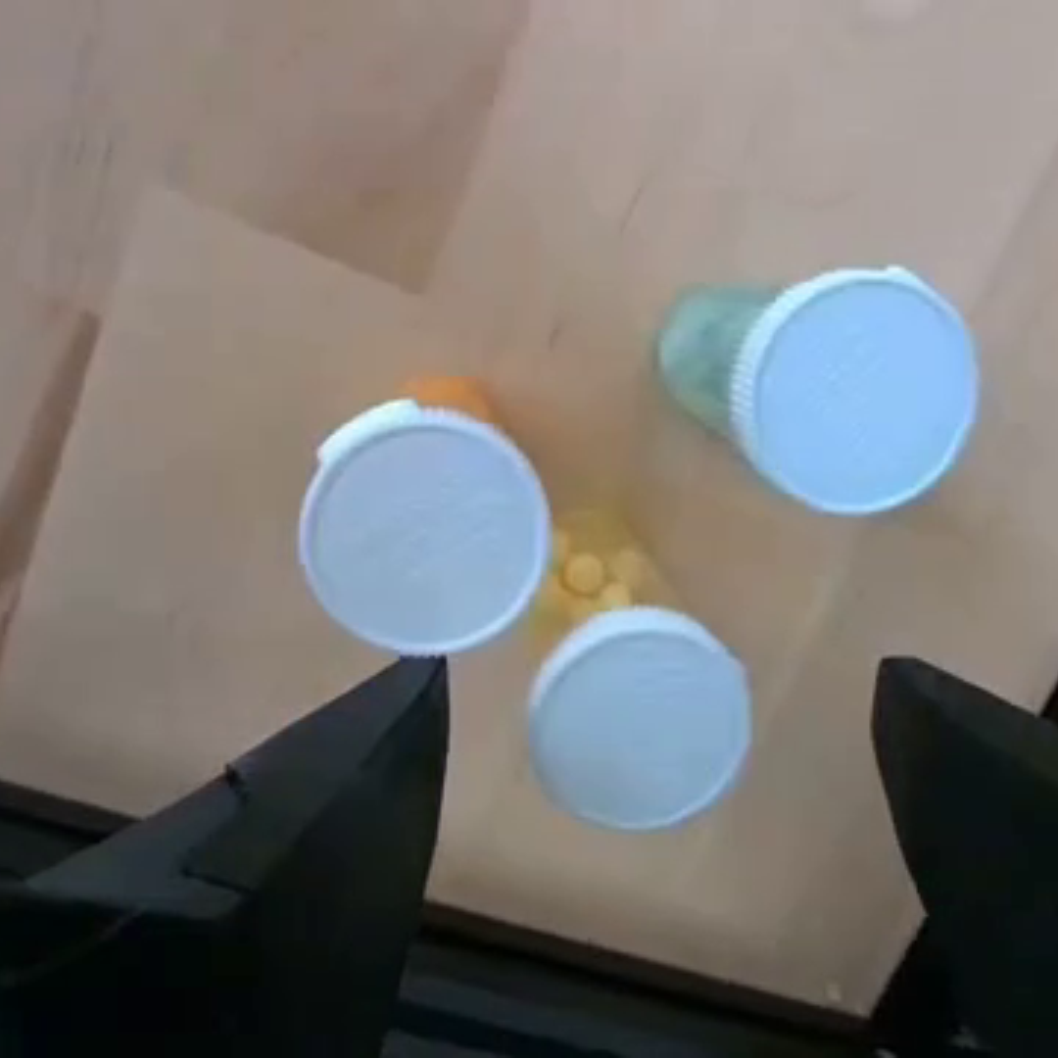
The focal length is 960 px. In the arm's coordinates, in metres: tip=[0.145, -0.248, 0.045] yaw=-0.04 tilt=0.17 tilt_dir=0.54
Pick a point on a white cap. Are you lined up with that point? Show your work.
White cap: pixel (642, 692)
Going straight down, the gripper lands at: (659, 660)
Gap right in the image ≈ -0.003 m
Gap up in the image ≈ -0.004 m
Image right, in the arm's axes = (cos(yaw), sin(yaw)) = (cos(-0.04), sin(-0.04)) = (0.999, -0.040)
Image up, in the arm's axes = (-sin(yaw), cos(yaw)) = (0.040, 0.999)
Move = gap right × image right + gap up × image up = -0.003 × (0.999, -0.040) + (-0.004) × (0.040, 0.999) = (-0.003, -0.004) m
New position = tip + move = (0.145, -0.248) + (-0.003, -0.004) = (0.142, -0.252) m
Distance to move = √((-0.003)² + (-0.004)²) = 0.005 m
Lined up (within 0.02 m)? 0.005 < 0.02, so yes
